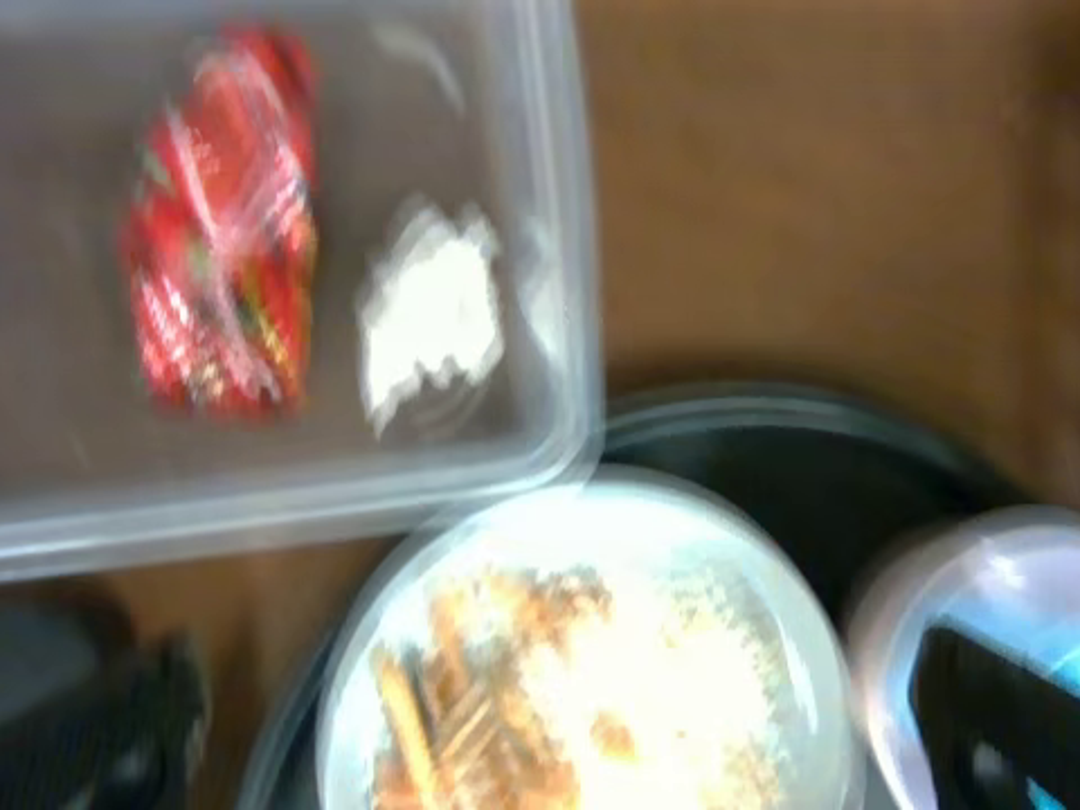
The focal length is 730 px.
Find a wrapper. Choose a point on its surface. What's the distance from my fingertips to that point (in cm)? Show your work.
Where the fingertips would meet: pixel (557, 664), depth: about 9.5 cm
Wrapper: pixel (219, 232), depth: about 24.3 cm
Forward = object depth - fingertip depth = 24.3 - 9.5 = 14.8 cm
Right of the fingertips: about -11.4 cm
Down from the fingertips: about -9.1 cm
Distance = sqrt(forward^2 + right^2 + down^2) = sqrt(14.8^2 + (-11.4)^2 + (-9.1)^2) = 20.8 cm
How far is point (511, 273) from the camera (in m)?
0.276
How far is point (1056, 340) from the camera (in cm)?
30.3
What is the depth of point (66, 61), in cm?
25.7
